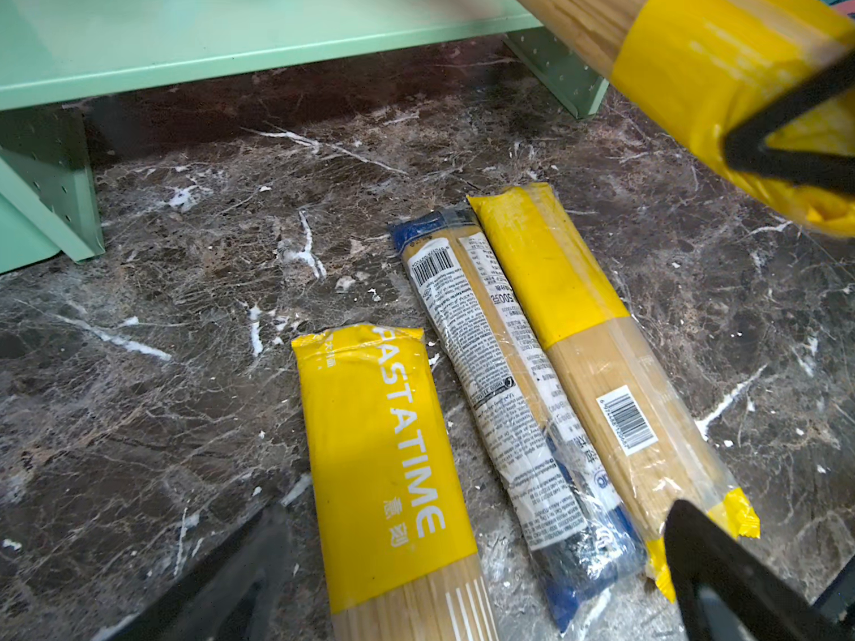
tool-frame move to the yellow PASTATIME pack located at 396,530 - Left 4.0 cm; down 10.6 cm; forward 7.1 cm
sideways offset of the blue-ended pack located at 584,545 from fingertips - Right 6.2 cm
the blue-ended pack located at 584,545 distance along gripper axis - 7.0 cm
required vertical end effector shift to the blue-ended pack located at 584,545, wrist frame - Down 11.8 cm
